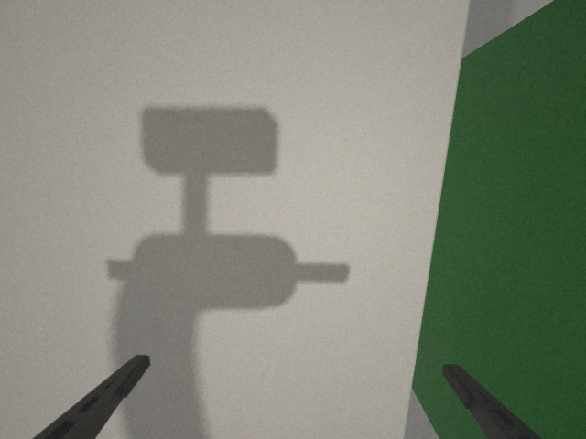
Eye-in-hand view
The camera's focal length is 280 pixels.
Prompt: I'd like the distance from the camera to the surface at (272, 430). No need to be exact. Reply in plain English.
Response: The depth is 23 centimeters.

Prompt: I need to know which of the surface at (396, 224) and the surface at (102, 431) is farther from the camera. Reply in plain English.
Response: My answer is the surface at (102, 431).

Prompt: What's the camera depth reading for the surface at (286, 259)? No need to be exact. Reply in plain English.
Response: Maybe 20 centimeters.

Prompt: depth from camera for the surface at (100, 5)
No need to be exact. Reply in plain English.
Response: Somewhere near 17 centimeters.

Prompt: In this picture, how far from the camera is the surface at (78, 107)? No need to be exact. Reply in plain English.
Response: 18 centimeters, roughly.

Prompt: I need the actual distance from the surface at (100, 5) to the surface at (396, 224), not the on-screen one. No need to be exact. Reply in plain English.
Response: Around 23 centimeters, point to point.

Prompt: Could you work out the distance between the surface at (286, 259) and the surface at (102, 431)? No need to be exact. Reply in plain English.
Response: 21 centimeters

